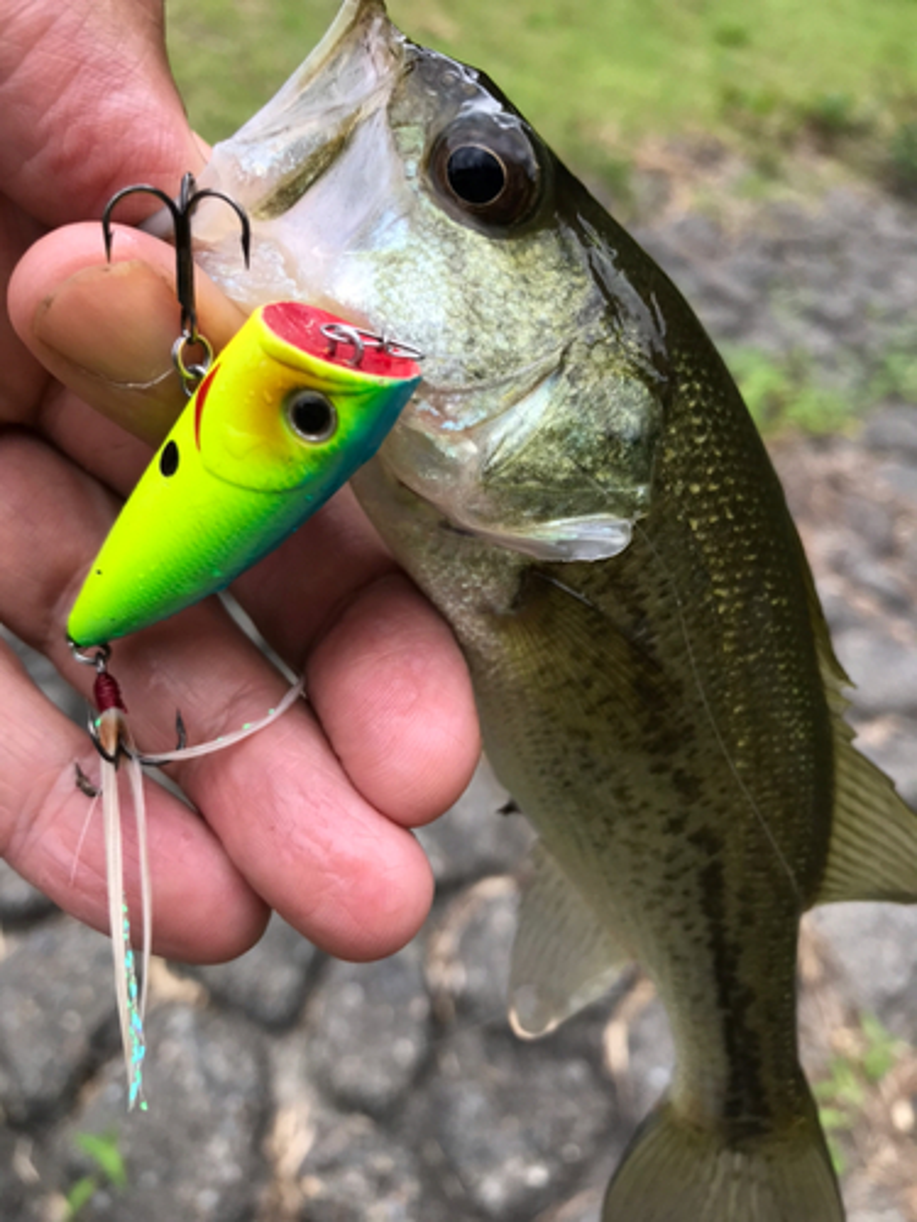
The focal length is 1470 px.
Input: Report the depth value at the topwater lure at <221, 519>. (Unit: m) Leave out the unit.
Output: 0.139
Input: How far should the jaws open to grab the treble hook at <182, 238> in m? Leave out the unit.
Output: 0.014
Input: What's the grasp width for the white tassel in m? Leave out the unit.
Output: 0.004
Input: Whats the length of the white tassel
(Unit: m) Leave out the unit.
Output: 0.048
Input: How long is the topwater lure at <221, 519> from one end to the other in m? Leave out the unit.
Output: 0.085
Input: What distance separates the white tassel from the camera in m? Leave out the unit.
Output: 0.151
